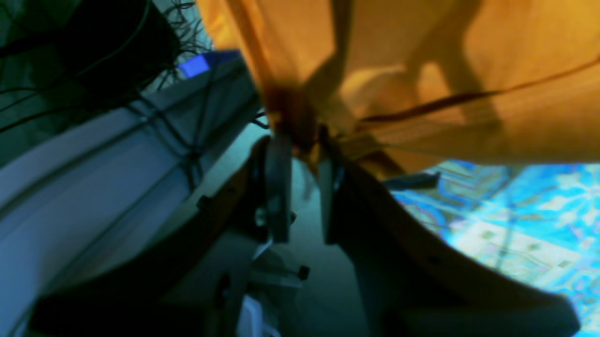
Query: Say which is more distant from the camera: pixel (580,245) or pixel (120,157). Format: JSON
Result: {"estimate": "pixel (580,245)"}
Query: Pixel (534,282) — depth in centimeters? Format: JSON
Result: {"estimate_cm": 19.3}
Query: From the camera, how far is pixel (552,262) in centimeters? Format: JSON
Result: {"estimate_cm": 18.1}
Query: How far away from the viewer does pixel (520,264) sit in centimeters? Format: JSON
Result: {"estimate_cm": 18.6}
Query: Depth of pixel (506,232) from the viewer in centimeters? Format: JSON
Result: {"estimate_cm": 17.2}
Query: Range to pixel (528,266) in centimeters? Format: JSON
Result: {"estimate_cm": 18.6}
